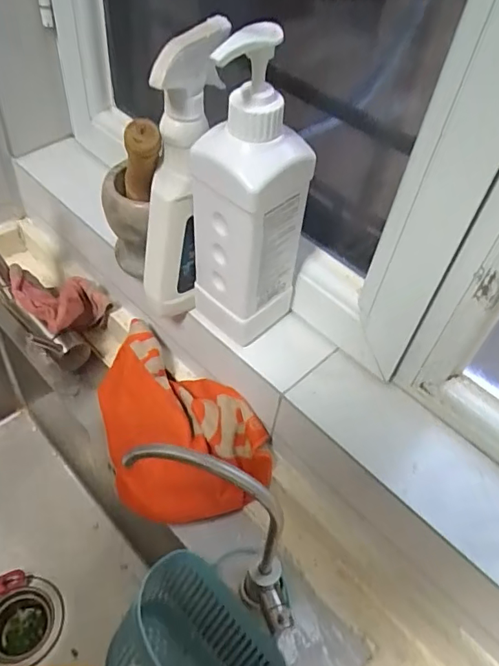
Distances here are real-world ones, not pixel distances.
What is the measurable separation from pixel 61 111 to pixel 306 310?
0.60 metres

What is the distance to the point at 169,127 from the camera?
39.8 cm

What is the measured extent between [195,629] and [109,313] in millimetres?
385

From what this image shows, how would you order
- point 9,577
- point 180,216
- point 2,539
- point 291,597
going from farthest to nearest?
1. point 2,539
2. point 9,577
3. point 291,597
4. point 180,216

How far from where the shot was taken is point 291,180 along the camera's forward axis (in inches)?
15.35

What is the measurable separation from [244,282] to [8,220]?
488 mm

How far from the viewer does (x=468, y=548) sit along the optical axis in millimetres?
417

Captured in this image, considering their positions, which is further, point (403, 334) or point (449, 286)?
point (403, 334)

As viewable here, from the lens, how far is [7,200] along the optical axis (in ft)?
2.49

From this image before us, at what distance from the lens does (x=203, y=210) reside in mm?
433

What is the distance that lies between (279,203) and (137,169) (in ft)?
0.48

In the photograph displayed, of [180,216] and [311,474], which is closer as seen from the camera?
[180,216]

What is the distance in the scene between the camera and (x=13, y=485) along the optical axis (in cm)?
78.1

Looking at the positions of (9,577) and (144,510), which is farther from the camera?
(9,577)

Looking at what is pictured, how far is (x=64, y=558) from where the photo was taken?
0.73 meters

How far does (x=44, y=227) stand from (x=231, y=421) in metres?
0.43

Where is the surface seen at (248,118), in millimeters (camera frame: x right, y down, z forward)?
(-1, -153, 358)

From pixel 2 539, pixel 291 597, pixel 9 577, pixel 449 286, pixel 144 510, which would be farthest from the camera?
pixel 2 539

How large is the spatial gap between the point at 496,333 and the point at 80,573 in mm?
633

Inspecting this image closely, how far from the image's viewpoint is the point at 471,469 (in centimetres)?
45.5

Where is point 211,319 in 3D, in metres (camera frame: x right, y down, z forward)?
(-0.042, -0.015, 0.547)

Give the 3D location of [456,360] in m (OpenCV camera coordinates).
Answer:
(0.187, 0.025, 0.453)

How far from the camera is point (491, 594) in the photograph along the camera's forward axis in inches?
18.11
